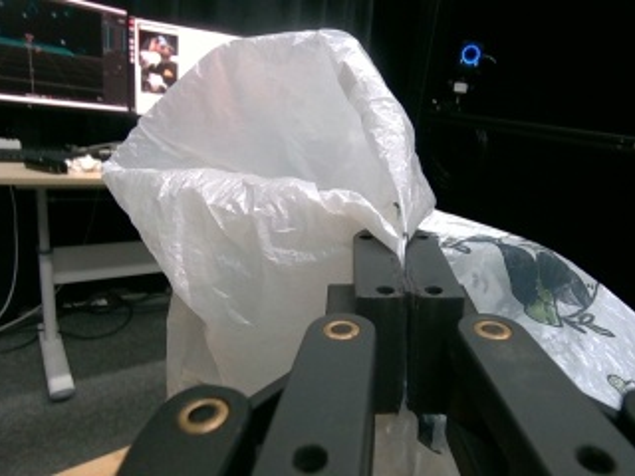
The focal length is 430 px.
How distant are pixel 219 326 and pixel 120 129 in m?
1.855

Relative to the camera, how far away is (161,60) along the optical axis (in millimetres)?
1613

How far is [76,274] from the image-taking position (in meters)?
1.673

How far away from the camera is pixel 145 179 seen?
5.81 inches

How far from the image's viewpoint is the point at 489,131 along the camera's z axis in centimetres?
130.2

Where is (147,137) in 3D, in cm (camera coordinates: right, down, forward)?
(-6.4, -3.8, 16.9)

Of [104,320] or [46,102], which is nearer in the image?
[46,102]

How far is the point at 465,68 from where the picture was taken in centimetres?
134.2

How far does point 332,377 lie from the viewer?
6.1cm

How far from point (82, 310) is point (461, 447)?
6.986 feet

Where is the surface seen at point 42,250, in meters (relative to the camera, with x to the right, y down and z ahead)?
(-0.945, 0.045, 1.549)

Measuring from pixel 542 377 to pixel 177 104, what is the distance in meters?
0.156

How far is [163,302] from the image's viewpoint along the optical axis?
2.071 m

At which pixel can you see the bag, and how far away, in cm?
(266, 199), 13.1 cm

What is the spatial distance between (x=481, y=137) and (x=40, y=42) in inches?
55.97

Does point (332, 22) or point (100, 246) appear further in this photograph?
point (332, 22)

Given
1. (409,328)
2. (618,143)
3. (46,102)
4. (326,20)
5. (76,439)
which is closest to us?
(409,328)

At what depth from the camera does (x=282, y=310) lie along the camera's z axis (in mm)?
131
